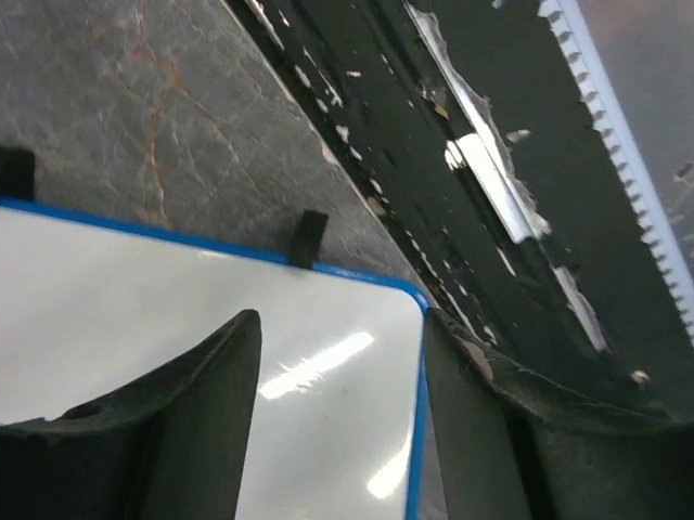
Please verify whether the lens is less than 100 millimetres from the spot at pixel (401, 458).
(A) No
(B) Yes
A
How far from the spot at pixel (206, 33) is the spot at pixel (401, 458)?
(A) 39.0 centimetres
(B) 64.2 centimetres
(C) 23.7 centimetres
C
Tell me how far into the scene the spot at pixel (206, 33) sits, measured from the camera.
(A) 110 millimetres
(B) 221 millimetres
B
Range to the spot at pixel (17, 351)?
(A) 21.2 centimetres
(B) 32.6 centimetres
A
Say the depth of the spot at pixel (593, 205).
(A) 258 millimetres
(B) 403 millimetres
A
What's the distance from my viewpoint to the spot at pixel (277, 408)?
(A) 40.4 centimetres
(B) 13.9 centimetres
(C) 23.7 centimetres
C
